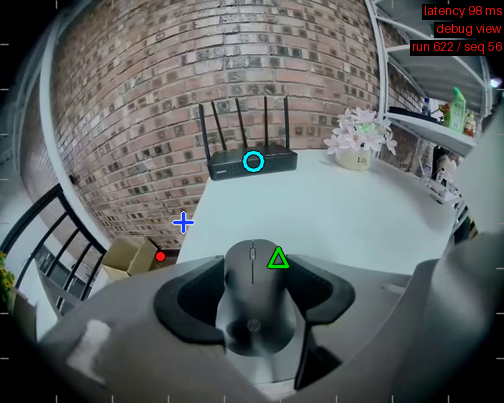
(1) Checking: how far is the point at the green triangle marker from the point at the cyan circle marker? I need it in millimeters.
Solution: 251 millimeters
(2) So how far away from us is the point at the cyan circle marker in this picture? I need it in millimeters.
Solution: 292 millimeters
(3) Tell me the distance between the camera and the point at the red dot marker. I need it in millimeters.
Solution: 839 millimeters
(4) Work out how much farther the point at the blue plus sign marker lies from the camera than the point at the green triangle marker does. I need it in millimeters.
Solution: 629 millimeters
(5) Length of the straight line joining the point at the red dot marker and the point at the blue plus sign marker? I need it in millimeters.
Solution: 538 millimeters
